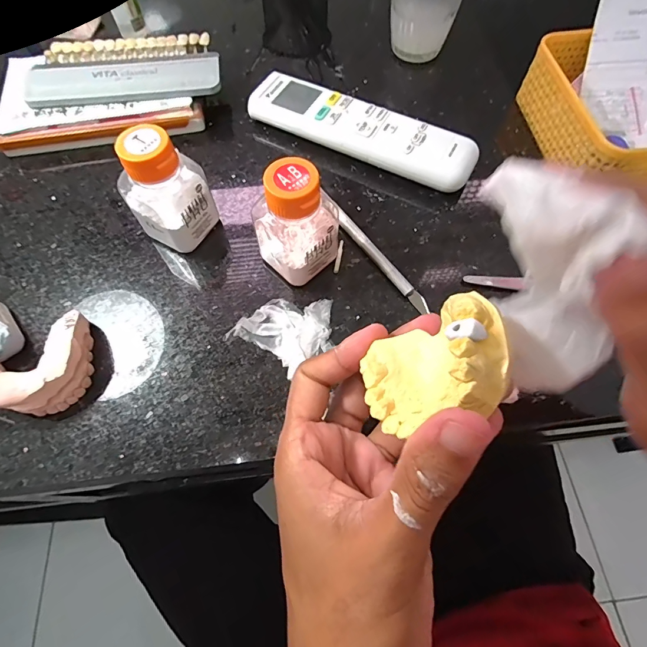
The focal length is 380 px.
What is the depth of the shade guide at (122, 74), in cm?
30.6
